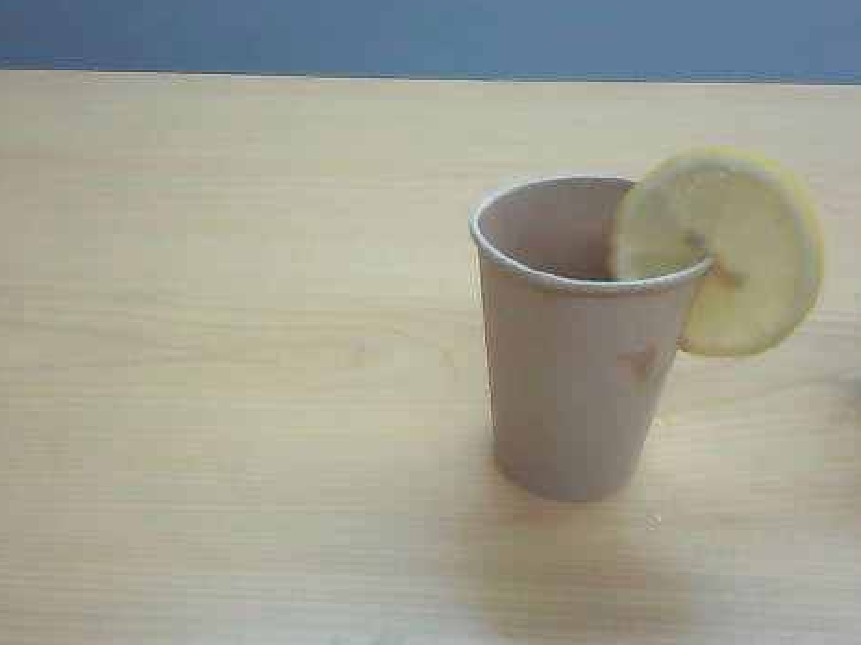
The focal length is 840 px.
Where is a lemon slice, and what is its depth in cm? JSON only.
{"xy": [726, 249], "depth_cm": 23.6}
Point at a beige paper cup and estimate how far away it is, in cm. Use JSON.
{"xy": [576, 358], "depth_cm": 24.8}
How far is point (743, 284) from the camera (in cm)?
23.8
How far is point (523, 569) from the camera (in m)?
0.267
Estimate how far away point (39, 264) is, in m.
0.427
